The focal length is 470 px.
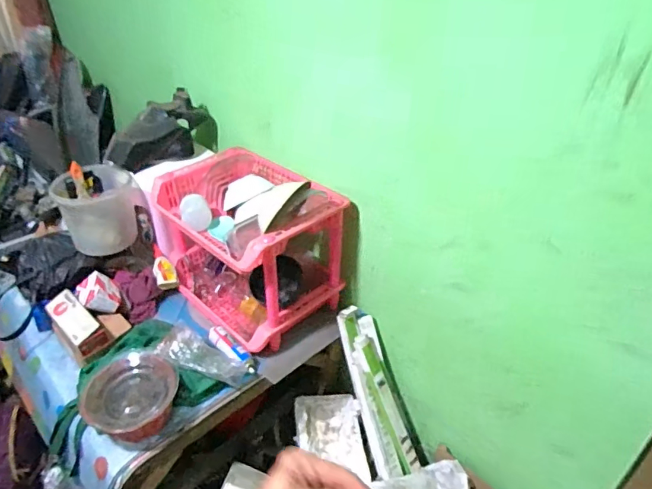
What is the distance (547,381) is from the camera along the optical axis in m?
0.965

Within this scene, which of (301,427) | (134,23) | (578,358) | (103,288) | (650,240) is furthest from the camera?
(134,23)

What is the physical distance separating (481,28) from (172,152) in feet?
2.801

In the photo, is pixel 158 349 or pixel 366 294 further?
pixel 366 294

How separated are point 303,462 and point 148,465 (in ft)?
2.598

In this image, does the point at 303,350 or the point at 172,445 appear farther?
the point at 303,350

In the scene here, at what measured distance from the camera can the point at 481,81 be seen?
0.974 meters

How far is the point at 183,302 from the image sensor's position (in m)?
1.357

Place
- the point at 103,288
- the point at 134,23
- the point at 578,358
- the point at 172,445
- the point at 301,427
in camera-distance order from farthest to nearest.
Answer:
the point at 134,23, the point at 301,427, the point at 103,288, the point at 172,445, the point at 578,358

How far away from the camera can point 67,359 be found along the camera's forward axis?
1157 millimetres

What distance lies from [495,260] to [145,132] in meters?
0.950

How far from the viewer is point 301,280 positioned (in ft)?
4.129

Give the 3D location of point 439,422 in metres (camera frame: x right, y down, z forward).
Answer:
(0.301, 0.478, 1.291)

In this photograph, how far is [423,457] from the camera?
1354 mm

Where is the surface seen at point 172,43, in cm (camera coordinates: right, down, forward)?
(-51.2, -67.1, 152.5)

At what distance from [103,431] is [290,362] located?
1.537 ft

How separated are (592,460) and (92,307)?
118.8 cm

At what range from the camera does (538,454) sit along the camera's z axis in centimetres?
109.8

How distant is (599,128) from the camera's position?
29.42 inches

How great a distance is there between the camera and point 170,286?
131.9 cm

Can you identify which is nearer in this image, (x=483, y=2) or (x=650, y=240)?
(x=650, y=240)

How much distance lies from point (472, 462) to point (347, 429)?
33.7 cm

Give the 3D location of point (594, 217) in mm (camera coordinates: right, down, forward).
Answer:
(434, -44, 802)
